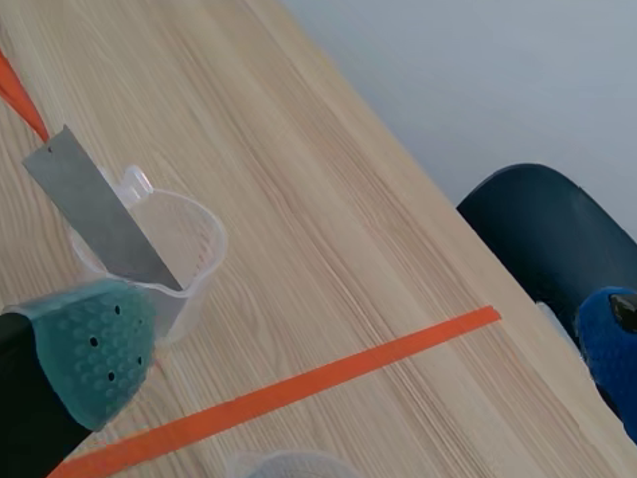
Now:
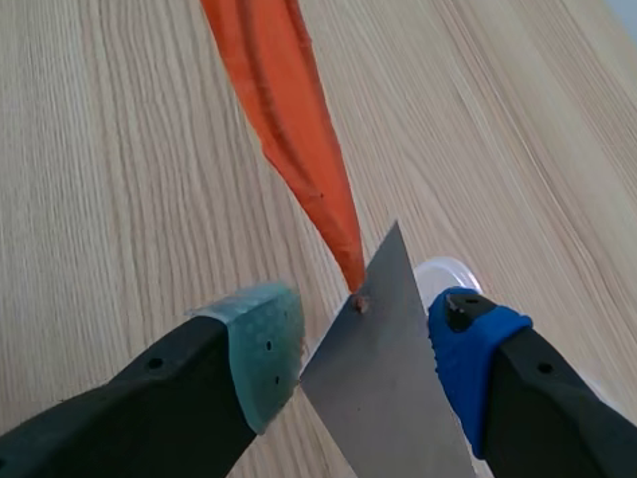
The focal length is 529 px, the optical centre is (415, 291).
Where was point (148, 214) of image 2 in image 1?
out of view
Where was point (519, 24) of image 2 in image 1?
[243, 66]
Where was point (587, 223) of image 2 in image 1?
[279, 174]
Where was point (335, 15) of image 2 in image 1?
[101, 70]
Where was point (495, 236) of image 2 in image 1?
[210, 183]
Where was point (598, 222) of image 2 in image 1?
[287, 173]
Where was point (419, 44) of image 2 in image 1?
[164, 83]
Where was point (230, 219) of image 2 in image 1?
[32, 181]
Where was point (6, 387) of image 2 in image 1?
out of view
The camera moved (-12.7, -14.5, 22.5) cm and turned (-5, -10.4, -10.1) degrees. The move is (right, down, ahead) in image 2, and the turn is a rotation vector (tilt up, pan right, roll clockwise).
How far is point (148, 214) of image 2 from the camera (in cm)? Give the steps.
Match in image 1: out of view, so can't triangulate
Depth by eye ~ 23.2 cm
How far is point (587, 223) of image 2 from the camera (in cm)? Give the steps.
Match in image 1: (279, 174)
Lens distortion: small
With the camera's turn undone = (279, 174) rotated by (5, 10.4, 10.1) degrees = (402, 115)
Parallax in x = 402 - 587 = -185 px
Pixels from centre = 402 - 415 = -13 px
Depth = (focal length * move right - pixels from centre * move ahead) / parallax = (529 * (-12.7) - (-13) * 22.5) / (-185) = (-6718.3 - (-292.5)) / (-185) = -6425.8 / (-185) = 34.7 cm
